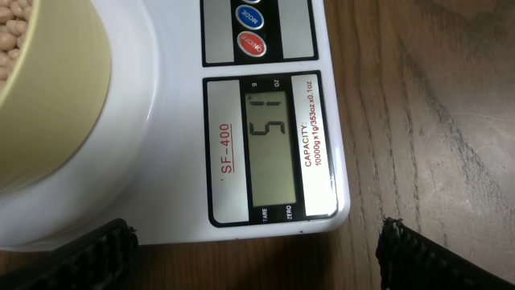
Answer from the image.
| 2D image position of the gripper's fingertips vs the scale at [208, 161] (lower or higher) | lower |
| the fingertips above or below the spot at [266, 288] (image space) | above |
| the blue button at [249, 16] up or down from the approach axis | up |
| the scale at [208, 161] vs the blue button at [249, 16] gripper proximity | the scale |
